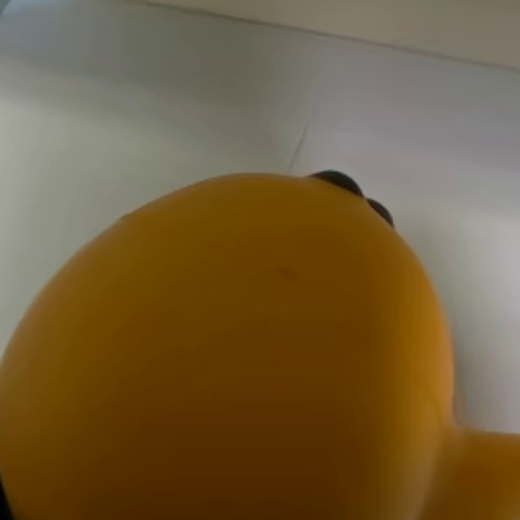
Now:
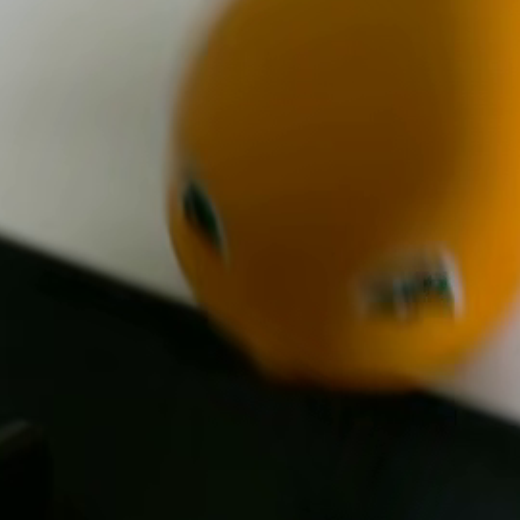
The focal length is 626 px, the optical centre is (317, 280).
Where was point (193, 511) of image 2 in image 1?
out of view
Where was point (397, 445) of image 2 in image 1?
out of view
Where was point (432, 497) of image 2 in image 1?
out of view
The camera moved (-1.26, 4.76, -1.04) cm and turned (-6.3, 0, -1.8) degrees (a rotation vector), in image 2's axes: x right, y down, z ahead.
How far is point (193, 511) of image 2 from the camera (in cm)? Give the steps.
In image 1: out of view, so can't triangulate
Depth by eye ≈ 27.0 cm
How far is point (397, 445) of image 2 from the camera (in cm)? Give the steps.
In image 1: out of view, so can't triangulate
Depth by eye ≈ 27.1 cm
